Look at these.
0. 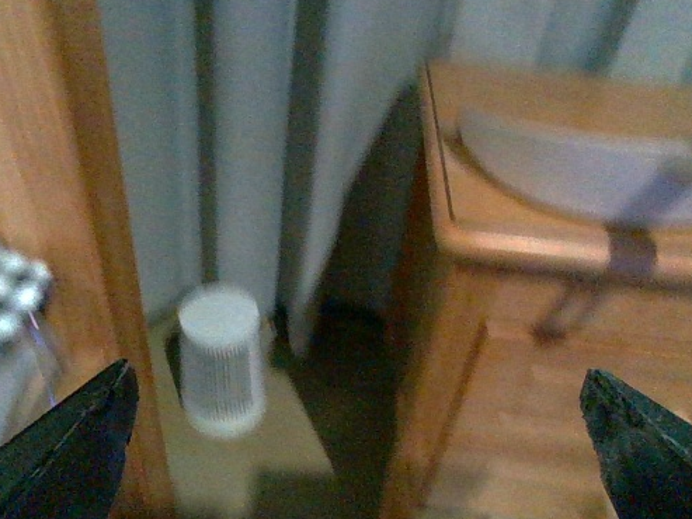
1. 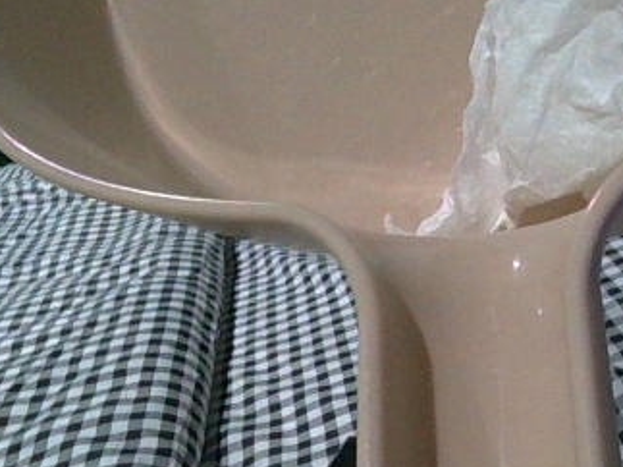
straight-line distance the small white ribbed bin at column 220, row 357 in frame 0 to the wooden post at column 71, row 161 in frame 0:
20 inches.
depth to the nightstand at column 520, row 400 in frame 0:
19 inches.
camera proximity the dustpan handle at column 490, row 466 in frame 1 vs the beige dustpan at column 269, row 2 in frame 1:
The dustpan handle.
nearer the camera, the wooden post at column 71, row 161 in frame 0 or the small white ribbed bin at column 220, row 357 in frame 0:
The wooden post.
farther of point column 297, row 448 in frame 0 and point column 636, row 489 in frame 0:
Point column 297, row 448 in frame 0.
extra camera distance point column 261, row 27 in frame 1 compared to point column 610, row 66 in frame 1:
3 inches.
